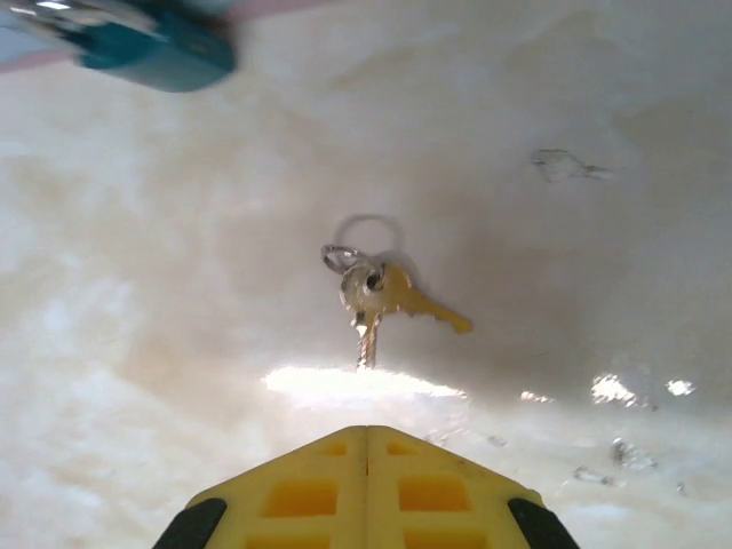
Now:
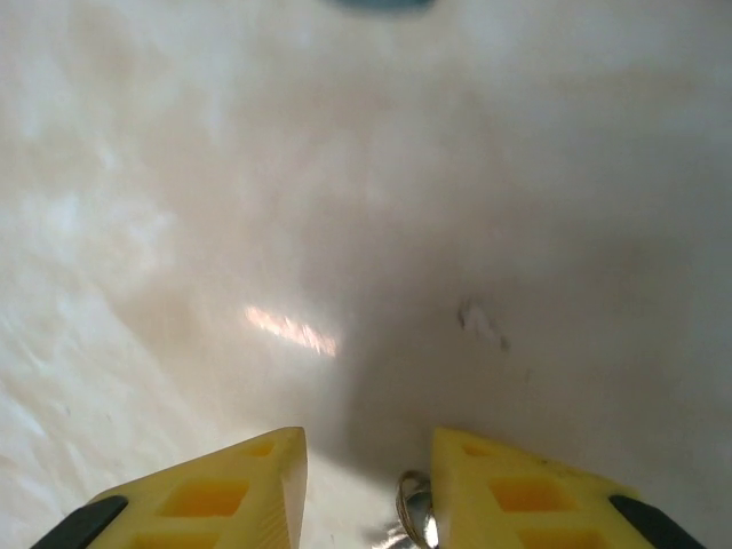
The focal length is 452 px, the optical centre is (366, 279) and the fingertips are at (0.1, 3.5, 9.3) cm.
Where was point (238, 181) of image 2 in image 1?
[165, 237]
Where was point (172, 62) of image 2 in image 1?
[89, 175]
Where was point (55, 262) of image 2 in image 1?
[60, 356]
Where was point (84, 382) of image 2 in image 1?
[115, 443]
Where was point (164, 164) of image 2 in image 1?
[110, 248]
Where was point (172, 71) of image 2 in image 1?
[92, 181]
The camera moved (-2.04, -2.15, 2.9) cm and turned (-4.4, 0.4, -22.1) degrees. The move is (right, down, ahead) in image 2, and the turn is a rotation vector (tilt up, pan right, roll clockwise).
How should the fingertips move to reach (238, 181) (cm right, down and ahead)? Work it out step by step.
Same point in image 1: (165, 237)
Lens distortion: small
With the camera's turn undone = (165, 237) rotated by (4.4, -0.4, 22.1) degrees = (196, 127)
Shift in y = 127 - 181 = -54 px
Pixels from centre = 127 - 279 = -152 px
Depth = (focal length * move down - pixels from centre * move ahead) / shift = (452 * (-2.15) - (-152) * 2.9) / (-54) = (-971.8 - (-440.8)) / (-54) = -531 / (-54) = 9.8 cm
Right of the camera = (x - centre x) * depth / focal length = (238 - 366) * 9.8 / 452 = -2.8 cm
Down from the camera = (y - centre y) * depth / focal length = (181 - 279) * 9.8 / 452 = -2.1 cm
Offset = (right, down, depth) - fingertips = (-2.8, -2.1, 9.8) - (0.1, 3.5, 9.3) = (-2.9, -5.6, 0.5) cm
Between the fingers? no
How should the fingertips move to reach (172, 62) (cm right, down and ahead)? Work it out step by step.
Same point in image 1: (89, 175)
Lens distortion: small
With the camera's turn undone = (89, 175) rotated by (4.4, -0.4, 22.1) degrees = (145, 36)
Shift in x = 145 - 172 = -27 px
Pixels from centre = 145 - 366 = -221 px
Depth = (focal length * move right - pixels from centre * move ahead) / shift = (452 * (-2.04) - (-221) * 2.9) / (-27) = (-922.08 - (-640.9)) / (-27) = -281.18 / (-27) = 10.4 cm
Right of the camera = (x - centre x) * depth / focal length = (172 - 366) * 10.4 / 452 = -4.5 cm
Down from the camera = (y - centre y) * depth / focal length = (62 - 279) * 10.4 / 452 = -5.0 cm
Offset = (right, down, depth) - fingertips = (-4.5, -5.0, 10.4) - (0.1, 3.5, 9.3) = (-4.6, -8.5, 1.1) cm
Between the fingers? no
